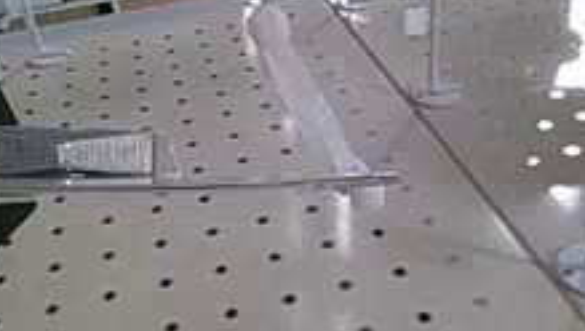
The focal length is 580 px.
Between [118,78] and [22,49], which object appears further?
[22,49]

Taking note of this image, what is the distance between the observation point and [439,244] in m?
0.31

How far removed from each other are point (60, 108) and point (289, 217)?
21.9 centimetres

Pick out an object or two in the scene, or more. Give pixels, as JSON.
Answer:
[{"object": "card", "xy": [287, 180]}]

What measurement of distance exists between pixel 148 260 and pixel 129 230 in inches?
1.12

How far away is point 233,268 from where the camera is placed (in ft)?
0.99

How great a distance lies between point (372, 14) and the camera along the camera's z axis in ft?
1.74

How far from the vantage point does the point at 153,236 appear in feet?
1.06

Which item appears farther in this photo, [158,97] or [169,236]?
[158,97]

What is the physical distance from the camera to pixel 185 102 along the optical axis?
43.5cm

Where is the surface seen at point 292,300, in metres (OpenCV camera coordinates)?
(0.000, 0.067, 0.288)

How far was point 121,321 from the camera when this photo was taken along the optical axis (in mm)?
278

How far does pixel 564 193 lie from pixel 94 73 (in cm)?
36.3

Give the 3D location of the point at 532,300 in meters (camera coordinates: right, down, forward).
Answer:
(0.114, 0.064, 0.277)

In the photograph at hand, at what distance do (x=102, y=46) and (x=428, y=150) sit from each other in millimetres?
313

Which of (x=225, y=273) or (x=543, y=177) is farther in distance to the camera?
(x=543, y=177)

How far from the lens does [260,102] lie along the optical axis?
1.400 ft

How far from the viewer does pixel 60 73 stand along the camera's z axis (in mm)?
481
